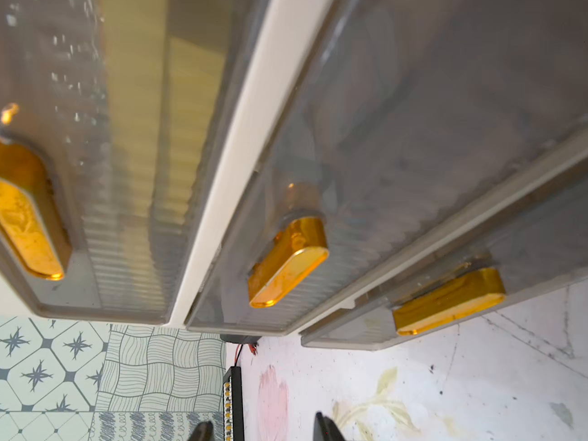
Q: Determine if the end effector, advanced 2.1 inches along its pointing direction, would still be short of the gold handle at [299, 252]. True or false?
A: False
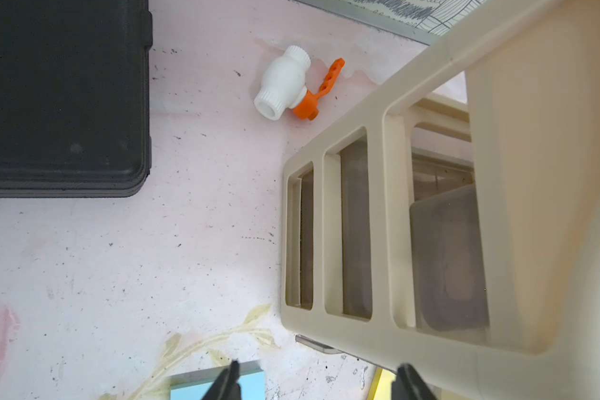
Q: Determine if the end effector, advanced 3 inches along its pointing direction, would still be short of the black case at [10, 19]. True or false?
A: True
